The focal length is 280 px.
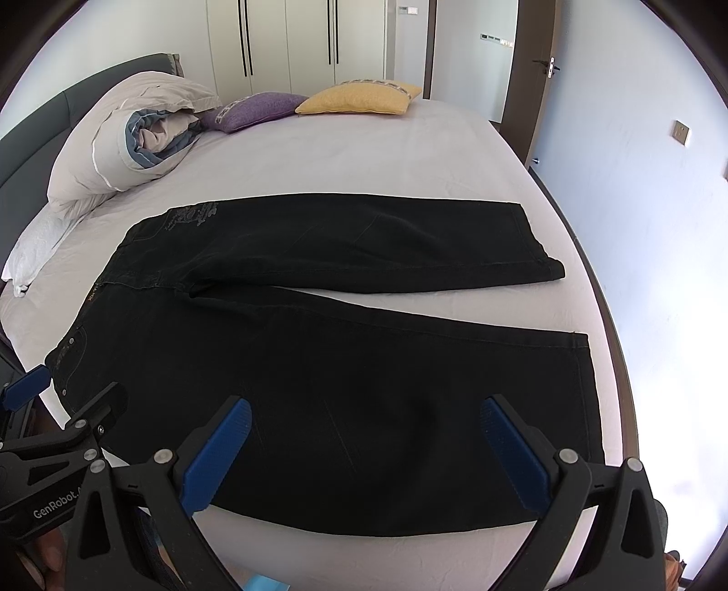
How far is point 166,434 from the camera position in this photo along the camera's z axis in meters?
0.256

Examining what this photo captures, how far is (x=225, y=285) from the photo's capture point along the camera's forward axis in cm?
38.0

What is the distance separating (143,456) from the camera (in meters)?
0.235

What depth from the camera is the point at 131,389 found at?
0.927ft

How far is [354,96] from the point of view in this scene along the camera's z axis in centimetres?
82.6

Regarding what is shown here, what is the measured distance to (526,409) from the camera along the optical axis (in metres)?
0.264

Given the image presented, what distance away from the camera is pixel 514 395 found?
27.5 centimetres

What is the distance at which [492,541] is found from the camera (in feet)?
0.645
